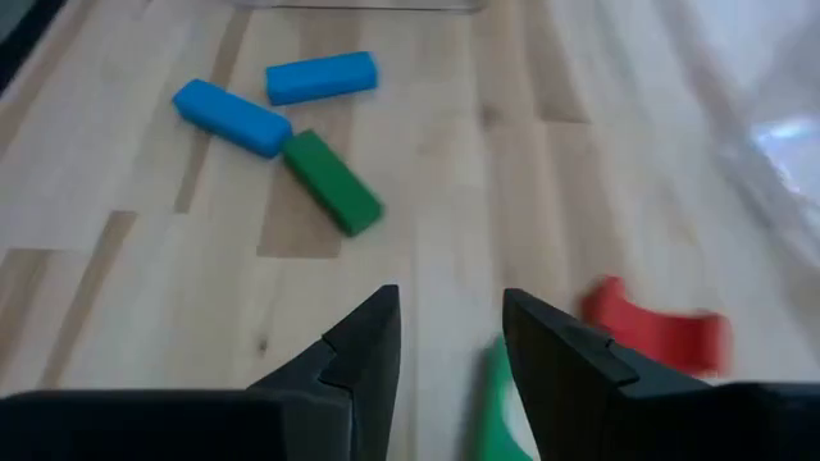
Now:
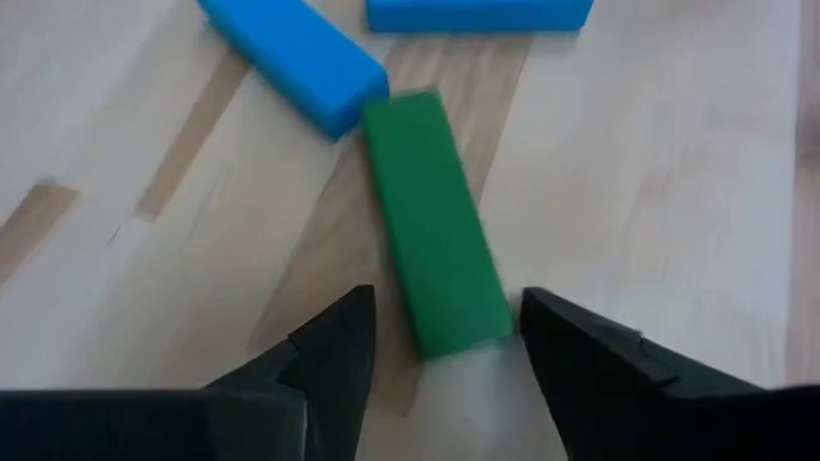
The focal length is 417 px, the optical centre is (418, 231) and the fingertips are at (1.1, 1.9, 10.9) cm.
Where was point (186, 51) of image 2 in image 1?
[171, 133]
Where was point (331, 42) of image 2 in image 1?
[259, 114]
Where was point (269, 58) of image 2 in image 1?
[228, 126]
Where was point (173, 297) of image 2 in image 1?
[211, 243]
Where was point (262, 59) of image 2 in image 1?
[220, 127]
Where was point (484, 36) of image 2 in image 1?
[333, 97]
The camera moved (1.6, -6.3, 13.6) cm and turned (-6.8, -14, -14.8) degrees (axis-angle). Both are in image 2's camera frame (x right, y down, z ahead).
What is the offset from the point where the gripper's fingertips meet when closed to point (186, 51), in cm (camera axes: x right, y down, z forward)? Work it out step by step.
Match in image 1: (171, 133)
Lens distortion: small
Corrected for the turn = (171, 133) rotated by (6.8, 14, 14.8) degrees = (322, 47)
Parallax in x = 322 - 186 = 136 px
Pixels from centre = 322 - 418 = -96 px
Depth = (focal length · move right - pixels from centre · move ahead) / parallax = (417 · 1.6 - (-96) · 13.6) / 136 = (667.2 - (-1305.6)) / 136 = 1972.8 / 136 = 14.5 cm
Right of the camera ≈ -8.2 cm
Down from the camera ≈ -6.4 cm
From the fingertips = (right, down, depth) - fingertips = (-8.2, -6.4, 14.5) - (1.1, 1.9, 10.9) = (-9.3, -8.3, 3.6) cm
If I closed now, would that point be between the fingertips? no
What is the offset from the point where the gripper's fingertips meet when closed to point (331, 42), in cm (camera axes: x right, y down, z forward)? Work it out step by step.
Match in image 1: (259, 114)
Lens distortion: small
Corrected for the turn = (259, 114) rotated by (6.8, 14, 14.8) degrees = (403, 42)
Parallax in x = 403 - 331 = 72 px
Pixels from centre = 403 - 418 = -15 px
Depth = (focal length · move right - pixels from centre · move ahead) / parallax = (417 · 1.6 - (-15) · 13.6) / 72 = (667.2 - (-204)) / 72 = 871.2 / 72 = 12.1 cm
Right of the camera = (x - centre x) · depth / focal length = (331 - 418) · 12.1 / 417 = -2.5 cm
Down from the camera = (y - centre y) · depth / focal length = (42 - 231) · 12.1 / 417 = -5.5 cm
From the fingertips = (right, down, depth) - fingertips = (-2.5, -5.5, 12.1) - (1.1, 1.9, 10.9) = (-3.6, -7.4, 1.2) cm
If I closed now, would that point be between the fingertips? no
